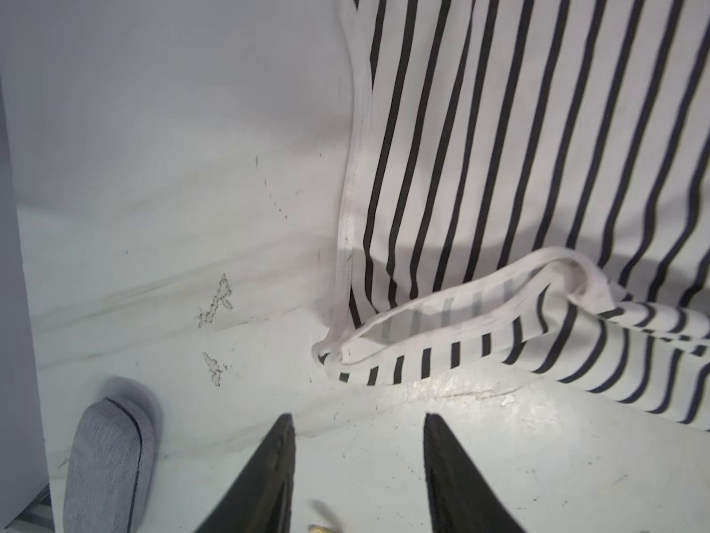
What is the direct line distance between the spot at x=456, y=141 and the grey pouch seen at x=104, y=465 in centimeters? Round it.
roughly 34 cm
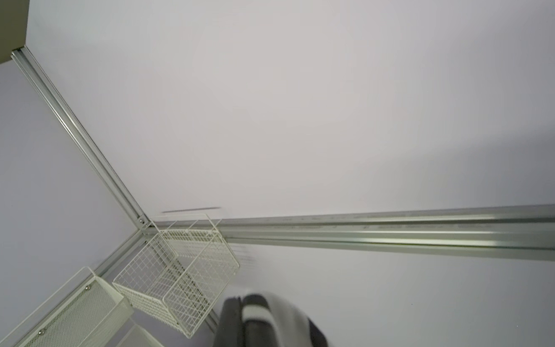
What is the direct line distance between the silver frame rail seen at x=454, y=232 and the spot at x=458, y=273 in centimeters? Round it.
roughly 8 cm
